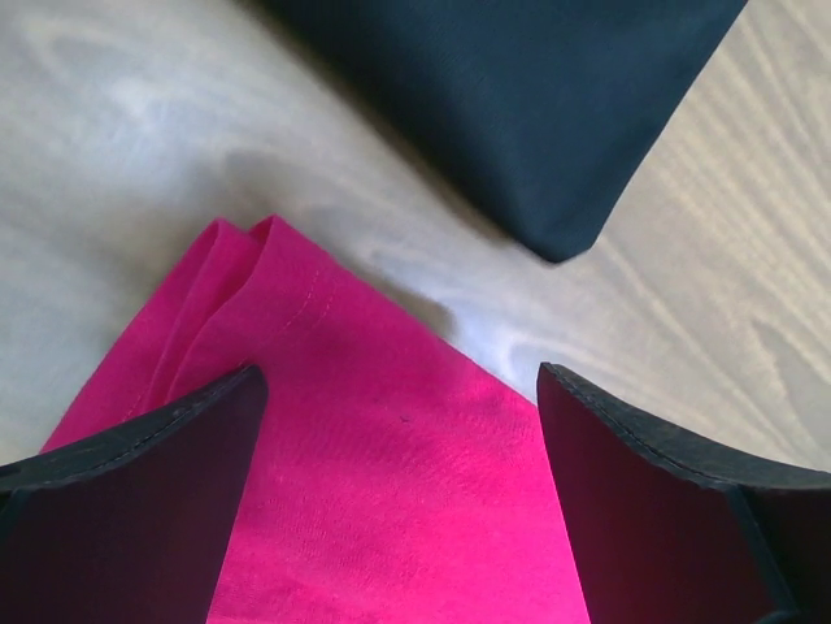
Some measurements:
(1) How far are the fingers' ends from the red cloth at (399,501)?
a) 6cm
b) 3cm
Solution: a
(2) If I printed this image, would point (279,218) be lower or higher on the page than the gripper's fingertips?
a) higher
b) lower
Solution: a
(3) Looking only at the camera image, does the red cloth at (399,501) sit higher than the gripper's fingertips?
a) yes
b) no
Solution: b
